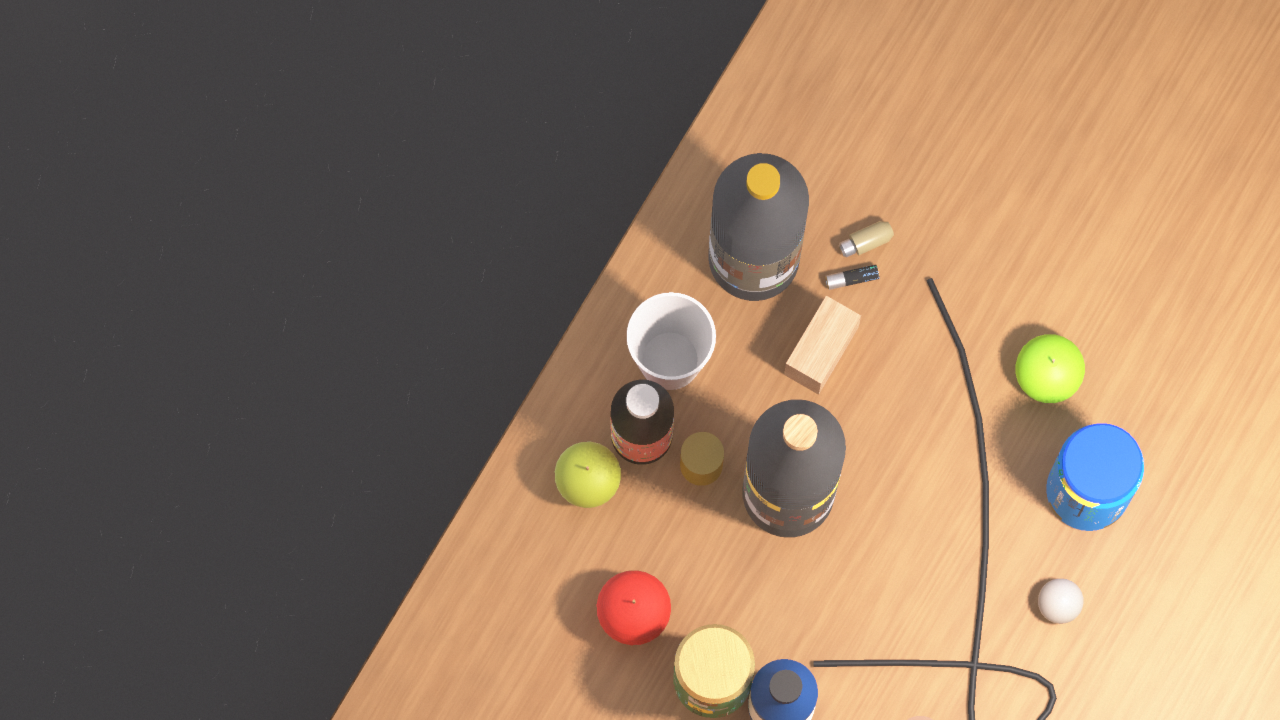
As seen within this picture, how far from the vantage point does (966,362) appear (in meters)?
4.709

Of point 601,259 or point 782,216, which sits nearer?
point 782,216

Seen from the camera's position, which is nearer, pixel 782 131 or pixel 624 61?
pixel 782 131

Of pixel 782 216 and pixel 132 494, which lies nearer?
pixel 782 216

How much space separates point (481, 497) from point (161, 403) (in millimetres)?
860

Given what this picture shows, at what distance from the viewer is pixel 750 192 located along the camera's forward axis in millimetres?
4439

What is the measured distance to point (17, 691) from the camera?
17.683 ft

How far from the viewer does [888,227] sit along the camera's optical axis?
4.722 metres

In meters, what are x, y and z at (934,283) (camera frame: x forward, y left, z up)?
(4.726, -0.282, 0.073)

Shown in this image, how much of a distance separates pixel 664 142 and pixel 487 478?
916mm

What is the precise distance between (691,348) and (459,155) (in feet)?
2.843

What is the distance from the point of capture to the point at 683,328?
4.695 m

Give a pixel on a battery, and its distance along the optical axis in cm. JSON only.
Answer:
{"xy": [852, 277], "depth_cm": 471.7}

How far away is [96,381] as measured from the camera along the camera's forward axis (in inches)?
214.94

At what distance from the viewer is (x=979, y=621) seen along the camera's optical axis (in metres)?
4.659

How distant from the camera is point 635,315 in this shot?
15.121ft

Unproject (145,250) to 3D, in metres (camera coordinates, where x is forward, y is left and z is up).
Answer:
(5.490, 0.550, 0.122)

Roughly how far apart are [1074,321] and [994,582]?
26.5cm
